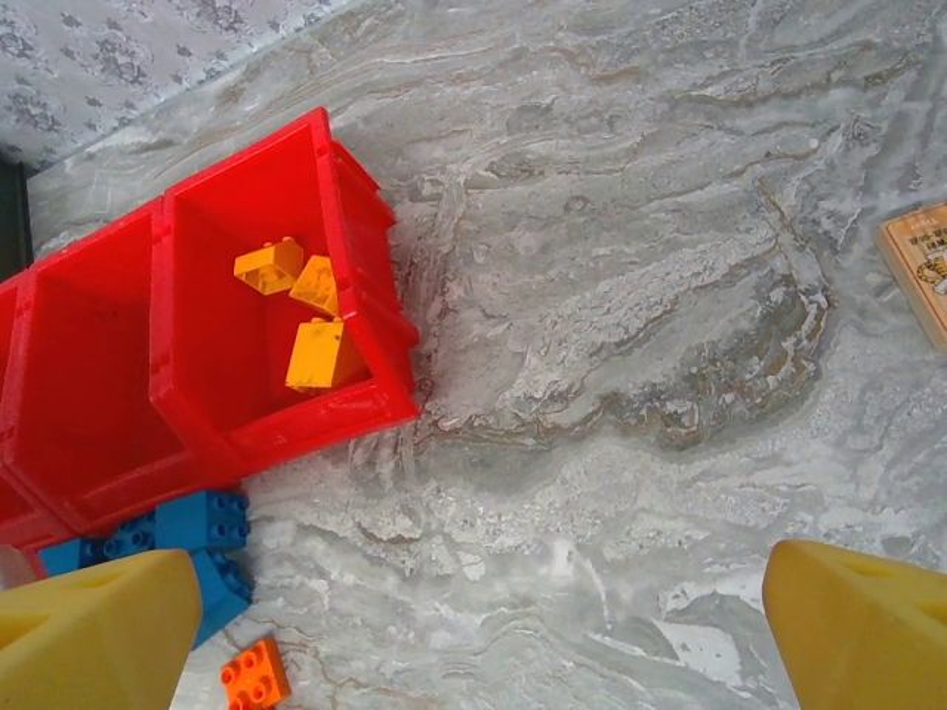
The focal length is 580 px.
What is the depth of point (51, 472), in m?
0.34
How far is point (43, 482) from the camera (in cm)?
34.0
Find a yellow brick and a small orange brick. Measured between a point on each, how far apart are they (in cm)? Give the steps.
Yellow brick: at (271, 269), depth ≈ 38.0 cm
Small orange brick: at (255, 681), depth ≈ 30.3 cm
Offset in the image plane ≈ 23.0 cm
Depth offset = 38.0 - 30.3 = 7.7 cm
Distance = √(offset in the image plane² + depth offset²) = √(23.0² + 7.7²) = 24.3 cm
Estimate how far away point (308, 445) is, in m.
0.31
